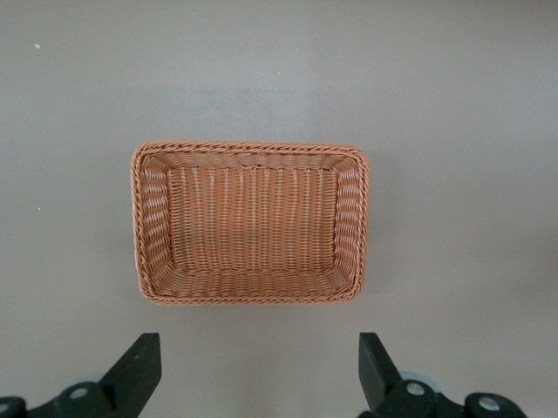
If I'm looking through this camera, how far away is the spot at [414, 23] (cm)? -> 52.6
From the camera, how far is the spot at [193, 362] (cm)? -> 59.1
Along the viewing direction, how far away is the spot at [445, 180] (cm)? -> 57.2
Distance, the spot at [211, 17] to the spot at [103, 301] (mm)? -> 487
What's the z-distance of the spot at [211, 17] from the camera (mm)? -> 504
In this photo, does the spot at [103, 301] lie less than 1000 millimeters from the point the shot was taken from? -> yes
